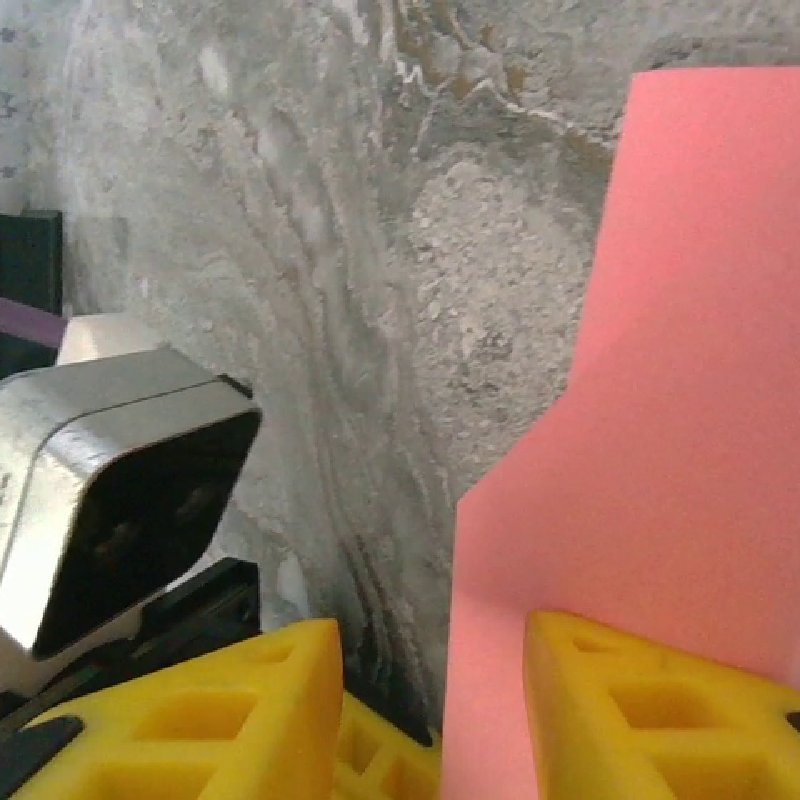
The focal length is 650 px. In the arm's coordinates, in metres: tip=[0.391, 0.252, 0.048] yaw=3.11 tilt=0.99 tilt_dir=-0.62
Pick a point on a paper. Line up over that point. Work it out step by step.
Paper: pixel (730, 495)
Where the gripper would land: (504, 626)
Offset right in the picture: about 0.036 m
Offset up in the picture: about 0.023 m
Picture right, in the arm's axes = (cos(yaw), sin(yaw)) = (cos(3.11), sin(3.11)) = (-1.000, 0.032)
Picture up, in the arm's axes = (-sin(yaw), cos(yaw)) = (-0.032, -1.000)
Move = offset right * picture right + offset up * picture up = 0.036 * (-1.000, 0.032) + 0.023 * (-0.032, -1.000) = (-0.037, -0.022) m
Target = tip + move = (0.391, 0.252) + (-0.037, -0.022) = (0.354, 0.230) m
Length of the move = sqrt((-0.037)^2 + (-0.022)^2) = 0.043 m
Lined up before the move (within 0.02 m)? 0.043 >= 0.02, so no
